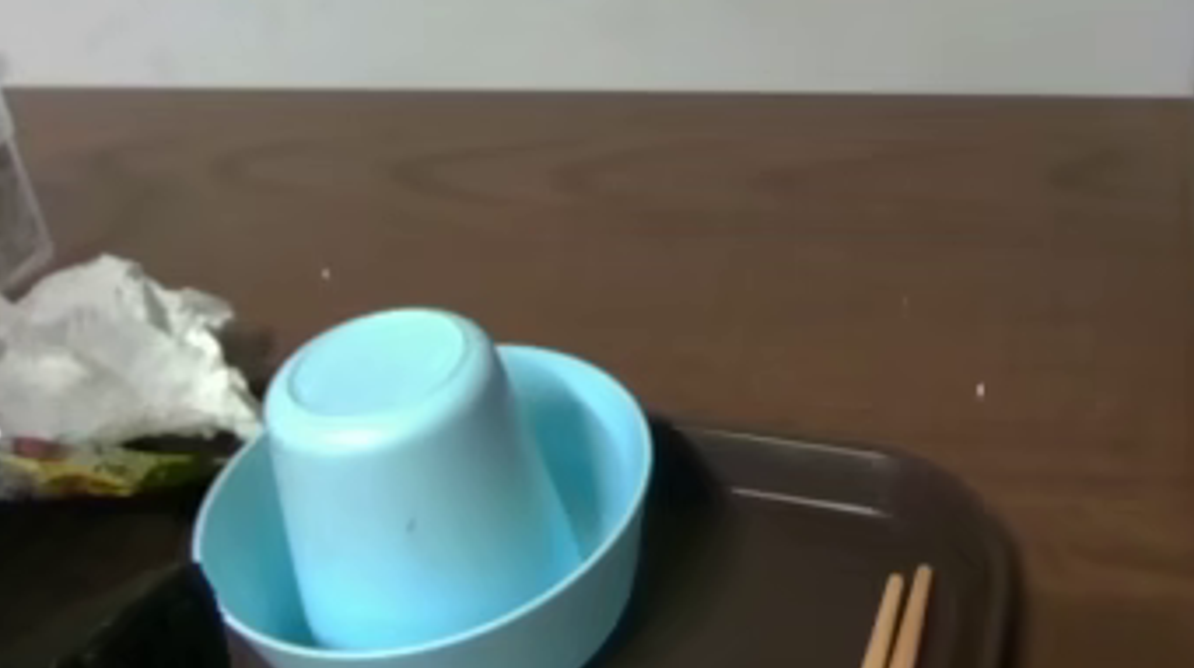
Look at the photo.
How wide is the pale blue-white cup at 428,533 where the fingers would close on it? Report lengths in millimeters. 59 mm
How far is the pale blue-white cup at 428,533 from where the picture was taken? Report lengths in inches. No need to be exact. 11 in
